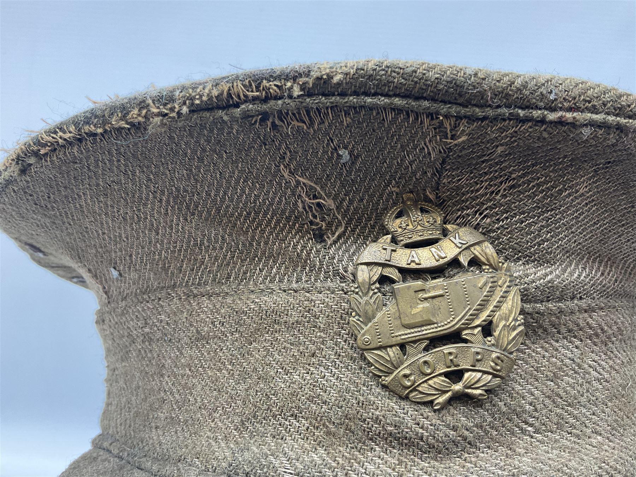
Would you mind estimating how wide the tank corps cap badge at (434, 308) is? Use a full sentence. Measured across, the tank corps cap badge at (434, 308) comes to 1.5 inches.
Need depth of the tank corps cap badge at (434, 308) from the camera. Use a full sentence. The distance from the camera to the tank corps cap badge at (434, 308) is 5.5 inches.
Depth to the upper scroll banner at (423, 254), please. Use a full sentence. Relative to the camera, the upper scroll banner at (423, 254) sits at a depth of 5.7 inches.
